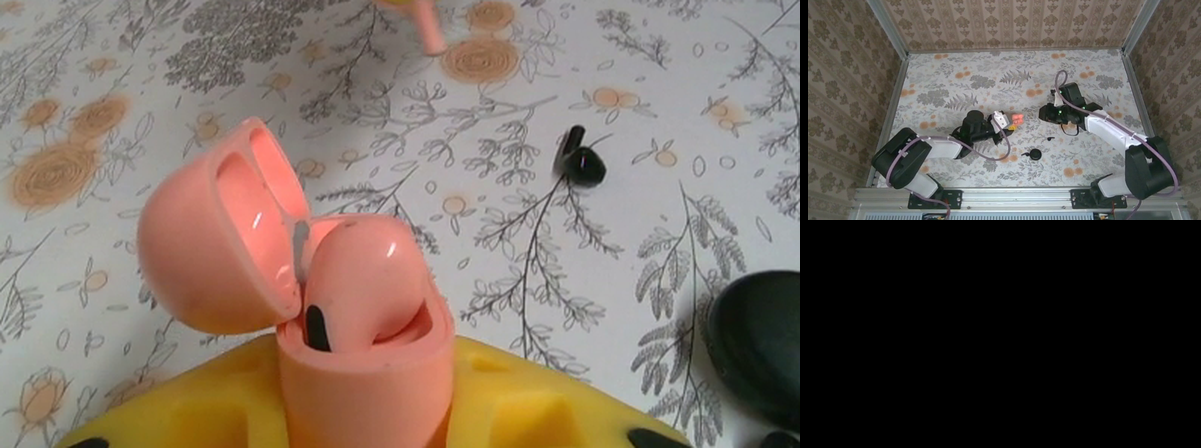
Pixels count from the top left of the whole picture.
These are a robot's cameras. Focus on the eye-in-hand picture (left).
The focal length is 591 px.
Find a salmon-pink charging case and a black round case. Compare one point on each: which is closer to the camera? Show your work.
Salmon-pink charging case: at (359, 380), depth ≈ 6.0 cm
Black round case: at (778, 335), depth ≈ 16.7 cm
Compare the depths: 6.0 < 16.7
Closer: salmon-pink charging case
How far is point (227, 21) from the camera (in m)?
0.363
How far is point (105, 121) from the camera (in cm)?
31.2
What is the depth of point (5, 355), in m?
0.220
